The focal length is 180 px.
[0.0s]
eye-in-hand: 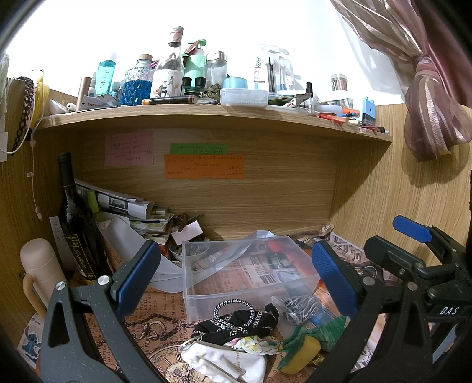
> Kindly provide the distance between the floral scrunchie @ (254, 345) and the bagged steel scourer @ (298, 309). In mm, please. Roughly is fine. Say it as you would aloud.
One hundred twenty-two millimetres
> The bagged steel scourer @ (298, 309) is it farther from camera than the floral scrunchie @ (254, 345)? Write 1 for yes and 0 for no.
1
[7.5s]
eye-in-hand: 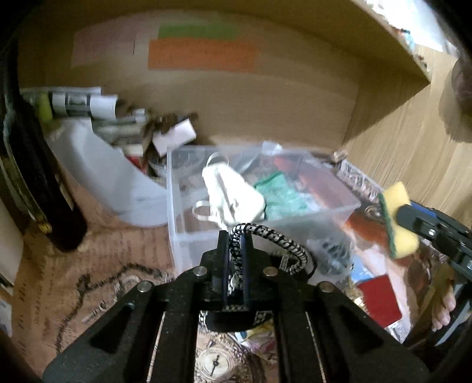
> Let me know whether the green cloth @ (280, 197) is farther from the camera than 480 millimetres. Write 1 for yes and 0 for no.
0
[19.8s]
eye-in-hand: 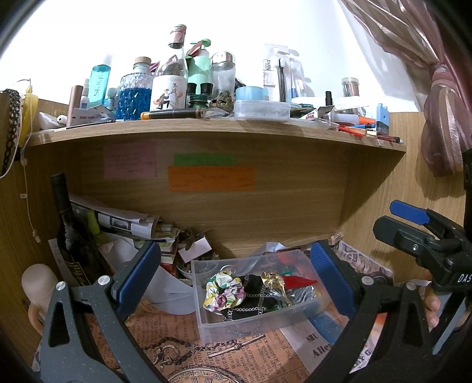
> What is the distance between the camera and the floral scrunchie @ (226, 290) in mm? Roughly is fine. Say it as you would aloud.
Two hundred sixty-four millimetres
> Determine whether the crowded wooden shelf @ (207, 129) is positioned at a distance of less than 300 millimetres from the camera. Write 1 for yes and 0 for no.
1
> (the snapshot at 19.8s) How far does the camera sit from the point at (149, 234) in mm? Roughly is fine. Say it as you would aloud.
Three hundred three millimetres
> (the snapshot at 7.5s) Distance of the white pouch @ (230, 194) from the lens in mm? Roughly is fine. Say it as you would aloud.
Two hundred fifty millimetres
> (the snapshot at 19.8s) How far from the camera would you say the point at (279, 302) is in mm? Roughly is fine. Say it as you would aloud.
Two hundred seventy-three millimetres
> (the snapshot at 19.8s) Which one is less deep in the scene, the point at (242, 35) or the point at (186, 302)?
The point at (186, 302)
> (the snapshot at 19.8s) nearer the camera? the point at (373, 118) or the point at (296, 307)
The point at (296, 307)
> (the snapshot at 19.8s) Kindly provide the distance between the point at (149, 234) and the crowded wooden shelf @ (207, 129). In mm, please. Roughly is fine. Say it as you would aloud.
Two hundred twenty-four millimetres
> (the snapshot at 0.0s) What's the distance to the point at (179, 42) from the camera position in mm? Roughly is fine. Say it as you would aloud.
Two hundred thirty millimetres
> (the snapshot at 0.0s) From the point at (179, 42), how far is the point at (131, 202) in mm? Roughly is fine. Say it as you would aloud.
Three hundred seventeen millimetres
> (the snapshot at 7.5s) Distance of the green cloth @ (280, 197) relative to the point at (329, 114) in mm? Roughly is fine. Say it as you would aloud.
Three hundred eight millimetres
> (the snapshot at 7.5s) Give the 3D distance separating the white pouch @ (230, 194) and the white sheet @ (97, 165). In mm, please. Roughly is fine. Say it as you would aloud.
One hundred ninety-five millimetres
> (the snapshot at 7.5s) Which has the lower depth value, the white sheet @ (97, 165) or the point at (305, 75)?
The white sheet @ (97, 165)
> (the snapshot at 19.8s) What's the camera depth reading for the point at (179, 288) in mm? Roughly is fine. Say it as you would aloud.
Three hundred forty-one millimetres
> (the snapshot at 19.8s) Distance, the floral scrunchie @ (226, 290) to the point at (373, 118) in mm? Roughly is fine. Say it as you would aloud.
Four hundred ninety-seven millimetres
